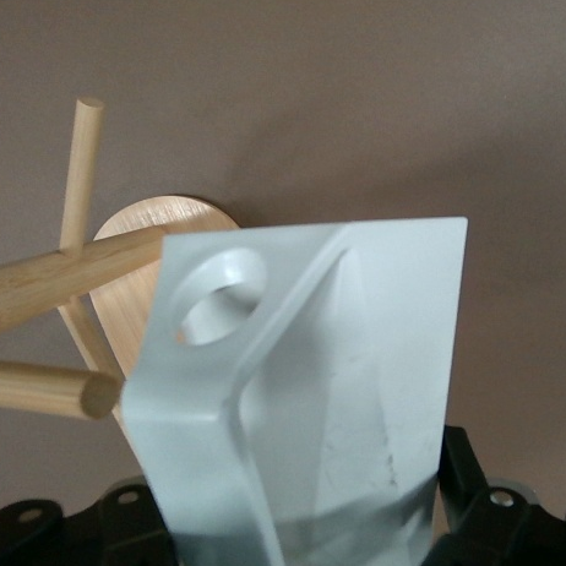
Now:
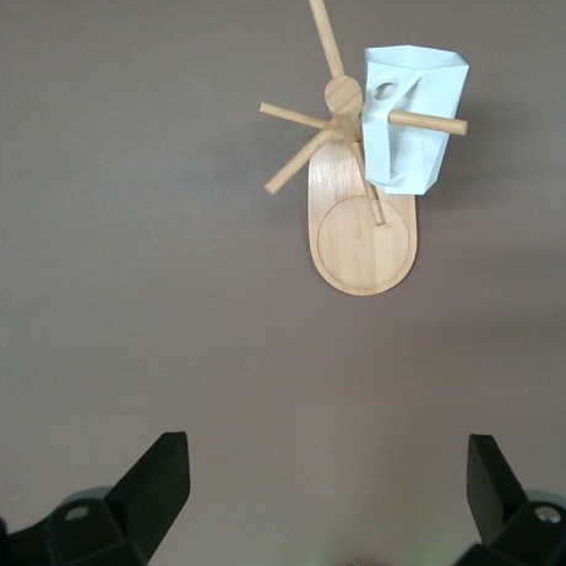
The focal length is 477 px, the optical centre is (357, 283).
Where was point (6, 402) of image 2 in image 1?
out of view
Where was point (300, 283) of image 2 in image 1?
hidden
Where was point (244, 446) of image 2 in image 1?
out of view
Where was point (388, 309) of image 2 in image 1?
hidden
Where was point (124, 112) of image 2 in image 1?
out of view
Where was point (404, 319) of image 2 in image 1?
hidden
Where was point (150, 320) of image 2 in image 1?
out of view
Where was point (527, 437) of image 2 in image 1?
hidden
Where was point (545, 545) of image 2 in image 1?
on the gripper
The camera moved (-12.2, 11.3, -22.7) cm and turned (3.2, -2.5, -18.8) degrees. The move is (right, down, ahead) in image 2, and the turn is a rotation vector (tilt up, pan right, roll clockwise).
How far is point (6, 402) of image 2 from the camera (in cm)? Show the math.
In image 1: out of view, so can't triangulate
Depth by eye ≈ 67.1 cm
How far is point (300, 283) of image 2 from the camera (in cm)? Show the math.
In image 1: hidden, so can't triangulate
Depth by eye ≈ 62.9 cm
